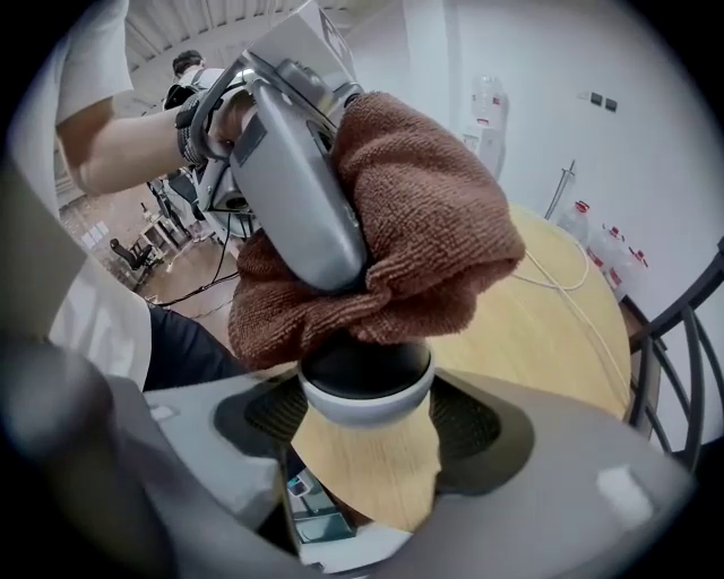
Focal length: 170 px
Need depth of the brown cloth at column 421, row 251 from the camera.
0.050 meters.
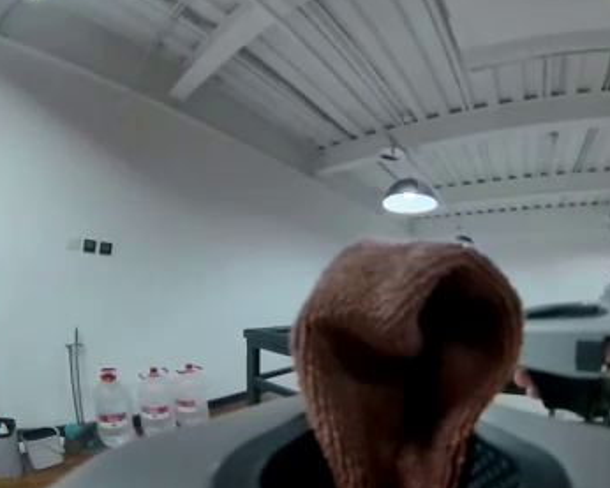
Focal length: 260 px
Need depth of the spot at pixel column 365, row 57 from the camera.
1.672 meters.
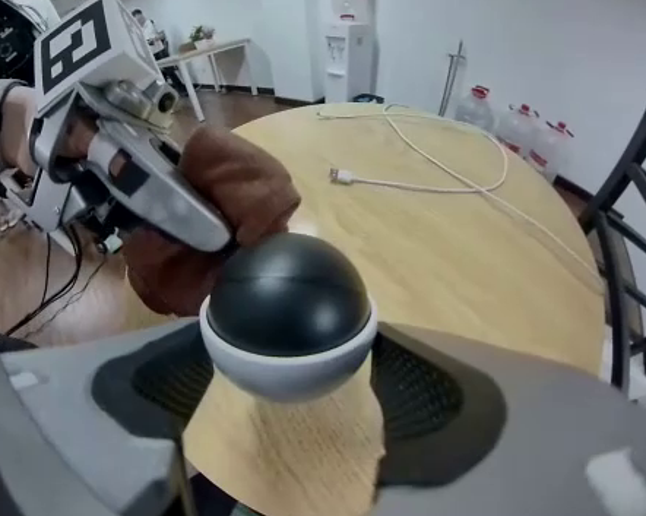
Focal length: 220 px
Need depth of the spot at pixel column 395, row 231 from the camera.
0.214 meters.
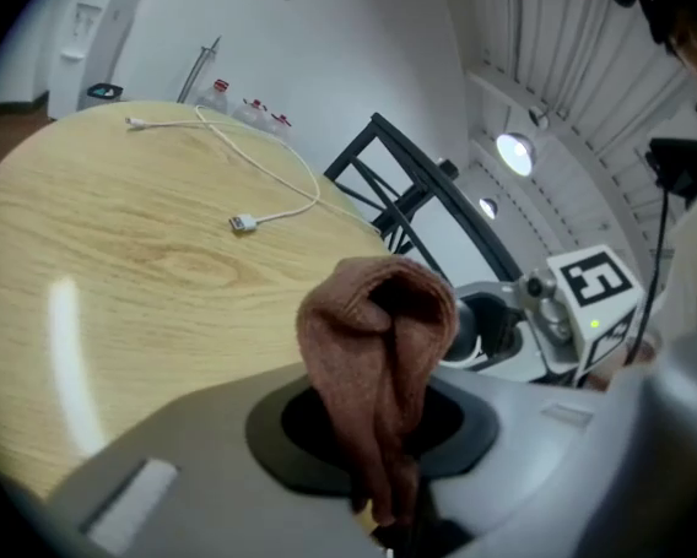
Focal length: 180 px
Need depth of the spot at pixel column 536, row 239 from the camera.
2.656 meters.
